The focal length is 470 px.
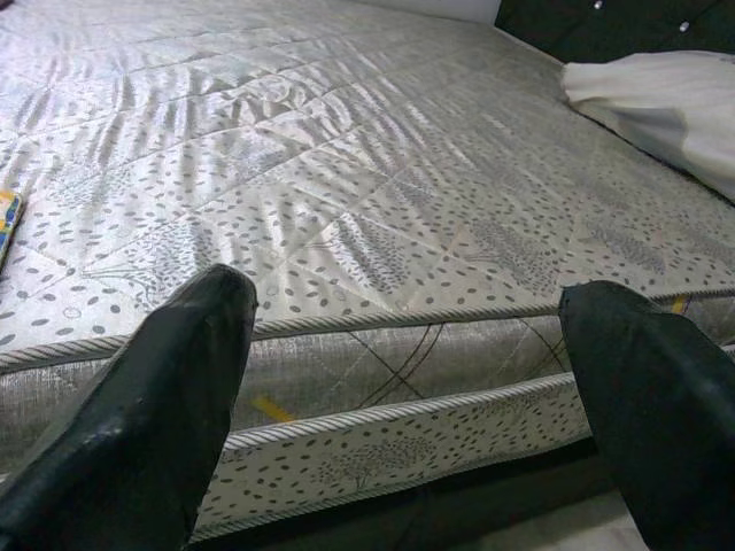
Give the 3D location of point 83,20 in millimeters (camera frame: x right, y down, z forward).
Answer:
(-450, -392, 731)

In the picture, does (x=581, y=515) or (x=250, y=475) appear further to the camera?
(x=581, y=515)

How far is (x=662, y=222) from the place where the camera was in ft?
1.965

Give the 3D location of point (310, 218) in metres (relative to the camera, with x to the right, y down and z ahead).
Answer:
(-0.054, -0.046, 0.422)

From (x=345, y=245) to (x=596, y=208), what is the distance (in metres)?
0.356

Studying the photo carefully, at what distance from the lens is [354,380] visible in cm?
33.0

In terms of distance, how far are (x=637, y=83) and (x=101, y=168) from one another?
34.75 inches

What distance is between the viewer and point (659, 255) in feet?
1.700

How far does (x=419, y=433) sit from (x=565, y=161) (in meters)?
0.503

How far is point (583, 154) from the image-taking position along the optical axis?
29.57 inches

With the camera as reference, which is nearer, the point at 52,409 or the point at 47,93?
the point at 52,409

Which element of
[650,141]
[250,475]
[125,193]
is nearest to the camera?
[250,475]

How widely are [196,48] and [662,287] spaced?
0.729 metres

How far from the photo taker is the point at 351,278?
36.8cm

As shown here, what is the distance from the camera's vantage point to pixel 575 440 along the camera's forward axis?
0.527 meters

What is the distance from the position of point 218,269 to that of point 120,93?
569mm

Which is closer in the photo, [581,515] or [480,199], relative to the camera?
[480,199]

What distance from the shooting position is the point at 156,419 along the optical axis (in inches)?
2.31

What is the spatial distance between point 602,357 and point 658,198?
2.306 feet

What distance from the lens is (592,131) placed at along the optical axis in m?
0.886

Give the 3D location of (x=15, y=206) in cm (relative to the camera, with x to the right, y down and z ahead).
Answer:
(-27.0, -4.9, 35.4)

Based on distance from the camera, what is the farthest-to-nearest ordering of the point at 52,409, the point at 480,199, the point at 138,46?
the point at 138,46 → the point at 480,199 → the point at 52,409

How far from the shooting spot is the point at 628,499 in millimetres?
78
